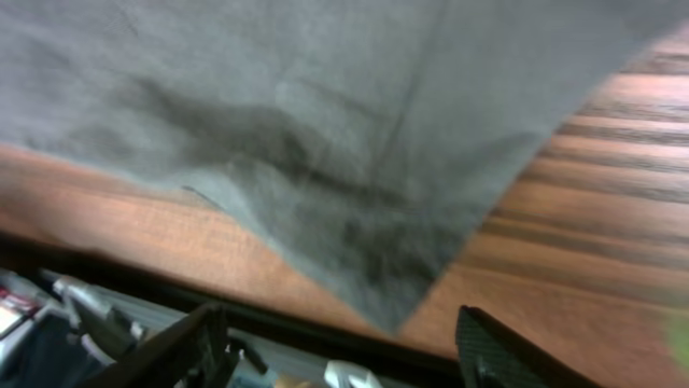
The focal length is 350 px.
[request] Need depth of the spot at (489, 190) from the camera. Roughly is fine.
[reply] The camera sees the spot at (489, 190) at a depth of 9 cm.
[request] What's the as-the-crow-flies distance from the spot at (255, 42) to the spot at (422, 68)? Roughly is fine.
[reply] As the crow flies, the spot at (255, 42) to the spot at (422, 68) is 4 cm.
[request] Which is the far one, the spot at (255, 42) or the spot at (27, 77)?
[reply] Between the spot at (27, 77) and the spot at (255, 42), the one that lies farther from the camera is the spot at (27, 77).
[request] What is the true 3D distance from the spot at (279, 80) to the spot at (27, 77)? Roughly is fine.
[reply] The actual distance between the spot at (279, 80) and the spot at (27, 77) is close to 10 cm.
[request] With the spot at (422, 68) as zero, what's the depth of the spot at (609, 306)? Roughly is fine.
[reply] The depth offset of the spot at (609, 306) relative to the spot at (422, 68) is 3 cm.
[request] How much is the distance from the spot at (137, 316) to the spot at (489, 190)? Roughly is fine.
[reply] The spot at (489, 190) lies at a distance from the spot at (137, 316) of about 26 cm.
